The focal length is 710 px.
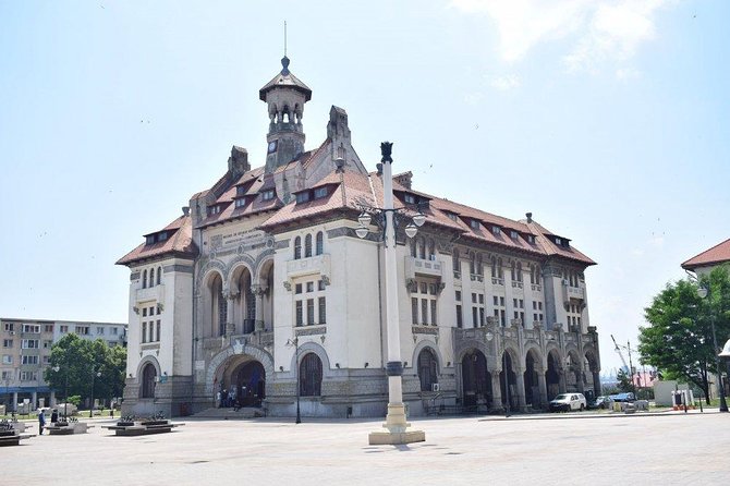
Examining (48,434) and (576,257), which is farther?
(576,257)

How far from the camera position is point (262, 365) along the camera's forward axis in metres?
58.0

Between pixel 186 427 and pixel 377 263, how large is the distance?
17193mm

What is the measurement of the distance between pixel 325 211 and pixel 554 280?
101 feet

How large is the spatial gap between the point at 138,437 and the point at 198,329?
25.3 m

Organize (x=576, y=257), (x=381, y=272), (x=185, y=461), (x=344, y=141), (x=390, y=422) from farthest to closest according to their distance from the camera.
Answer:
(x=576, y=257) → (x=344, y=141) → (x=381, y=272) → (x=390, y=422) → (x=185, y=461)

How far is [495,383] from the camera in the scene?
5394 centimetres

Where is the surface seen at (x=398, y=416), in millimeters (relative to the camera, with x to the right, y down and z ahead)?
(1162, 6075, 24953)

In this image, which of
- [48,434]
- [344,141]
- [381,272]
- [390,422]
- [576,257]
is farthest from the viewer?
[576,257]

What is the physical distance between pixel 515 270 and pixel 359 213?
22.6 m

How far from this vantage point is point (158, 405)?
194 ft

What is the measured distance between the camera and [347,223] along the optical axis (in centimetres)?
4922

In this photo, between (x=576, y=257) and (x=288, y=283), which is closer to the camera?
(x=288, y=283)

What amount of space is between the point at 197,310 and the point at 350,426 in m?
26.3

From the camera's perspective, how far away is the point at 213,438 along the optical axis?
105 feet

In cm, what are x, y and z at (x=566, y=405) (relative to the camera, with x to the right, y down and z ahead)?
(1567, 1270, 5566)

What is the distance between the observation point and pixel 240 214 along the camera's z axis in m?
57.8

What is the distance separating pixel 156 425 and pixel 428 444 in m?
18.9

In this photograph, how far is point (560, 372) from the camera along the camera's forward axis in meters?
64.6

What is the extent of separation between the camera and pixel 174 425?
4050cm

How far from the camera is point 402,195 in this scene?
56.3 meters

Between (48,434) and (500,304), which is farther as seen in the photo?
(500,304)

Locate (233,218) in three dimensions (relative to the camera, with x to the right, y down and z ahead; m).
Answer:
(-10.66, -1.99, 57.94)
